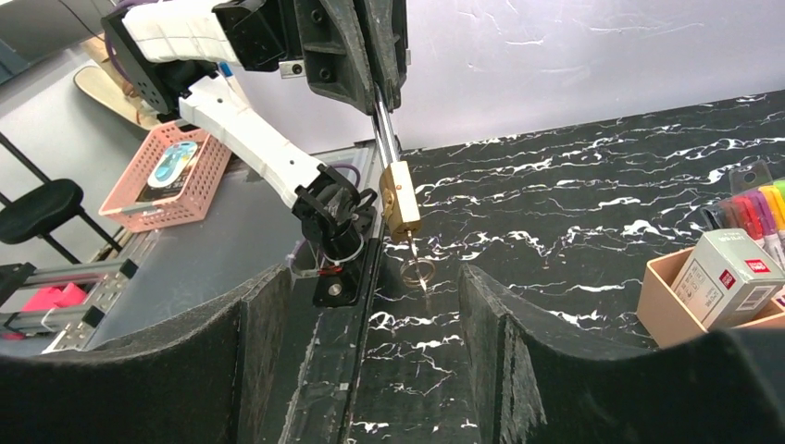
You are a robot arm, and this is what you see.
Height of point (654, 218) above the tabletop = 0.0 cm.
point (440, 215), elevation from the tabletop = 0.0 cm.
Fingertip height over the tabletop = 32.7 cm.
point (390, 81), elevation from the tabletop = 36.5 cm.
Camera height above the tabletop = 43.7 cm.
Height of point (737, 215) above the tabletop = 11.5 cm.
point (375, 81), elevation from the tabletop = 36.4 cm.
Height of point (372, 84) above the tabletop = 36.5 cm.
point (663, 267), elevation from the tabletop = 8.0 cm.
